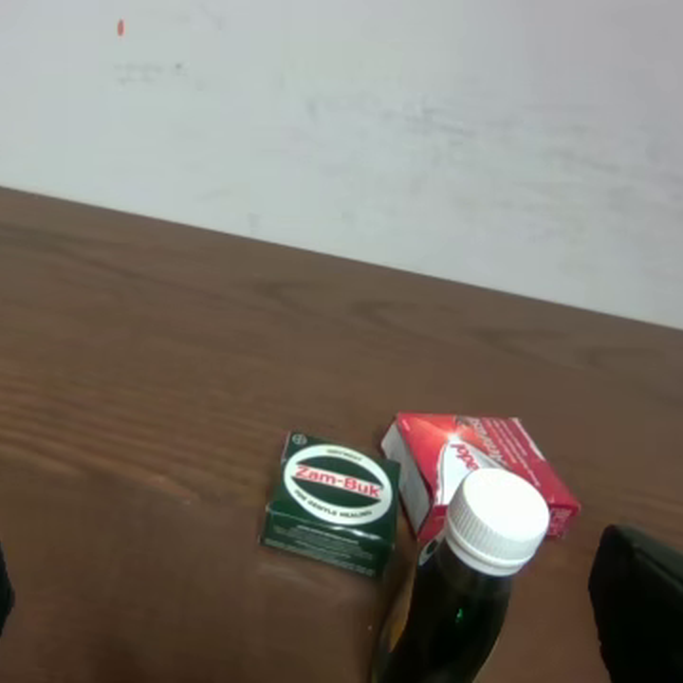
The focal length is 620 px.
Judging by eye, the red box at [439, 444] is thirty-four centimetres from the camera.
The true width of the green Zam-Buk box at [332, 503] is six centimetres.
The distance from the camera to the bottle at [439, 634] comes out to twenty-one centimetres.
